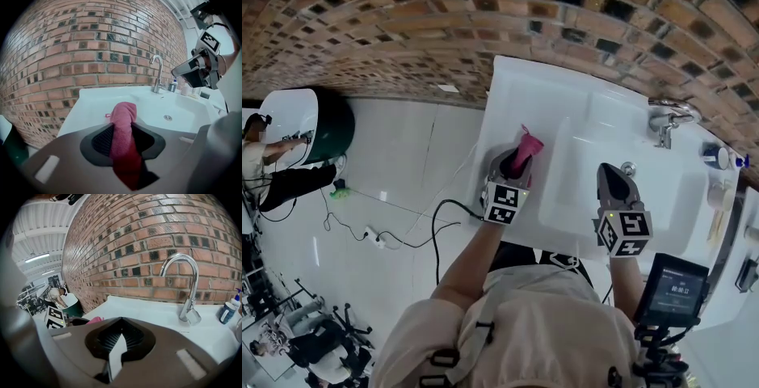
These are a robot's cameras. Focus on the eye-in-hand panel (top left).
[request] How far back from the surface at (152, 57) is the chrome faucet at (157, 85) along the optical axis? A rough figure will do.
[reply] 11 cm
[request] hey which is further back, the surface at (145, 89) or the cloth at (123, 118)
[reply] the surface at (145, 89)
[request] How far from the camera would you say the surface at (136, 123) is? A rough figure will do.
[reply] 9 cm
[request] Can you tell how far the surface at (119, 52) is from the camera? A rough figure will do.
[reply] 28 cm
